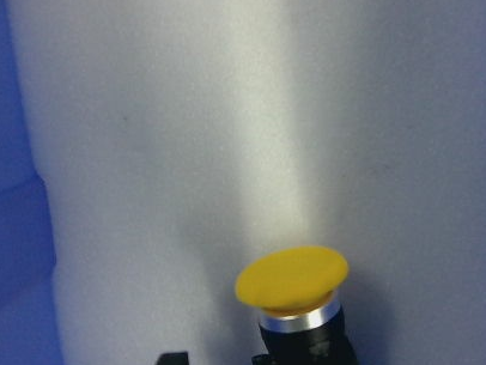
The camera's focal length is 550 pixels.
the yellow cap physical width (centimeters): 3.9
